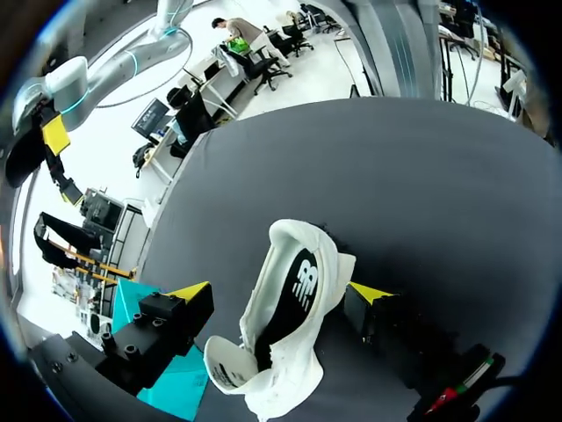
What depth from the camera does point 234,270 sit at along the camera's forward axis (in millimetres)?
335

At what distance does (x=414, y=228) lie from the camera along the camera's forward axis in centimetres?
20.1

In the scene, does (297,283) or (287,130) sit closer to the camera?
(297,283)

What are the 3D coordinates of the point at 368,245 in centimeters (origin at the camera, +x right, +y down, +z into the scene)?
(12.0, 4.1, 22.9)

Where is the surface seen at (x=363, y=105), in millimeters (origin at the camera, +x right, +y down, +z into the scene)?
(187, -243, 329)

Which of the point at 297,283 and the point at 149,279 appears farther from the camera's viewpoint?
the point at 149,279

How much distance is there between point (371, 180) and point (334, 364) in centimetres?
26.8

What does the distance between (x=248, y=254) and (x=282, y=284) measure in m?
0.128

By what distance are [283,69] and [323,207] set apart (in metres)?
3.576

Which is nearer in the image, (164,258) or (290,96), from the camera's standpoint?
(164,258)

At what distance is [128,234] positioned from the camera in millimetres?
2145

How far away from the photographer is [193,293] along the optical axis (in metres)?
0.086

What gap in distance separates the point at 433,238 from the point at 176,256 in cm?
59.2

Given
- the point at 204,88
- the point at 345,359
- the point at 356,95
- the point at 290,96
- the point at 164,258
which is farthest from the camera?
the point at 204,88

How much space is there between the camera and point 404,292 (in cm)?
17.8

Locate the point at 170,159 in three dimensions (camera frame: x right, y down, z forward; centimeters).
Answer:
(-170.3, -87.2, 245.6)

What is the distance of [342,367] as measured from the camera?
0.543ft

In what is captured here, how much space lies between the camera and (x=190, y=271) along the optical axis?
1.344ft

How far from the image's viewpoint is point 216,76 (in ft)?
7.282

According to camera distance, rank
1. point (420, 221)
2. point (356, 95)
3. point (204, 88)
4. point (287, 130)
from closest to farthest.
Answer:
point (420, 221) → point (287, 130) → point (356, 95) → point (204, 88)

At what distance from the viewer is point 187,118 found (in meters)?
1.519

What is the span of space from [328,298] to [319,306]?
0.042ft

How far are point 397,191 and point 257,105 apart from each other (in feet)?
8.726
